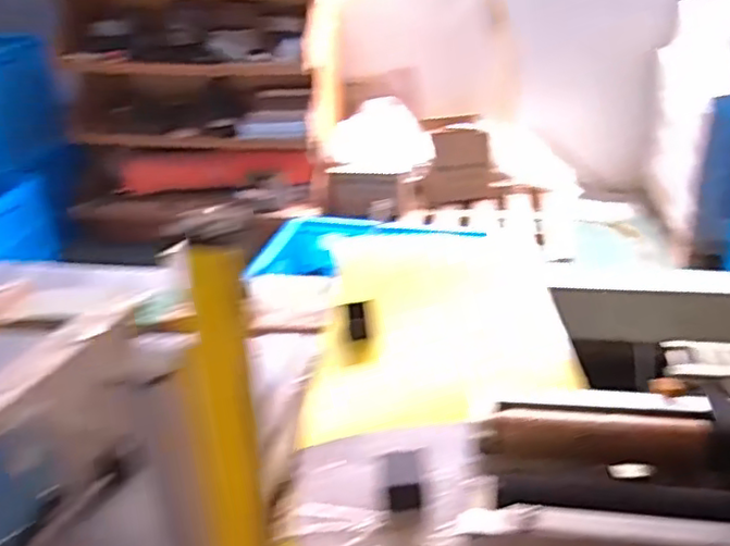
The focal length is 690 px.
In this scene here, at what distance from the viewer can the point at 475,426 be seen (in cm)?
70.1

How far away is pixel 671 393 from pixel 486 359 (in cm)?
24.9

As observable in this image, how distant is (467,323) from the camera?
38.00 inches

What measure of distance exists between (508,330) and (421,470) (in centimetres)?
30.3

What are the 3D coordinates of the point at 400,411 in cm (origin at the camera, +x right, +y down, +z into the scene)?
(5.2, 18.4, 90.9)

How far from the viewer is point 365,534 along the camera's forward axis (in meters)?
0.660

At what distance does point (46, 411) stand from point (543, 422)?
0.654 metres

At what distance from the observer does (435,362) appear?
0.927m

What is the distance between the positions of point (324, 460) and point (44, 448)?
430 millimetres

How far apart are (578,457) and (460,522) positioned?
16.7 centimetres

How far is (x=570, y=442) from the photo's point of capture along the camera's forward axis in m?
0.689

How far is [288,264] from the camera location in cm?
259.0

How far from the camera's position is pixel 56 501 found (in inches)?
38.83

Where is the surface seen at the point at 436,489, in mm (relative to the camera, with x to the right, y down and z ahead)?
(75, 215, 678)

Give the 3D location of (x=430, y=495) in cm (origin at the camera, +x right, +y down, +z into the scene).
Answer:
(6.8, 22.0, 67.9)

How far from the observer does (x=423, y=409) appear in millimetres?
900

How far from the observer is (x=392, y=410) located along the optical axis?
91.3 centimetres
